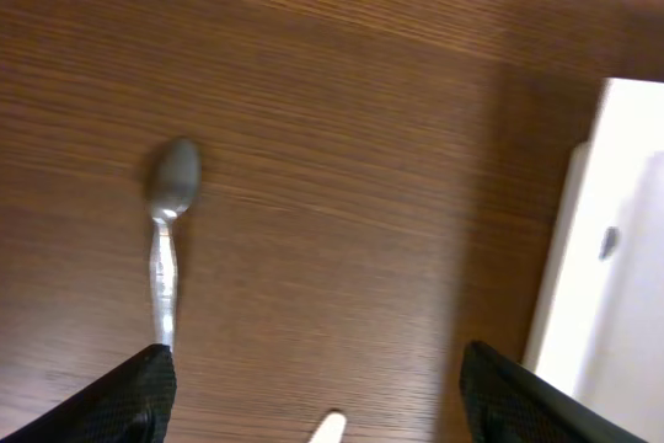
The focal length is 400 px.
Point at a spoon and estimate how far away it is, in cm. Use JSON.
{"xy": [176, 177], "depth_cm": 21.0}
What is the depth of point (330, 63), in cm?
21.2
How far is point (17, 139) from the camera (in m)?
0.21
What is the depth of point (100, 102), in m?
0.21
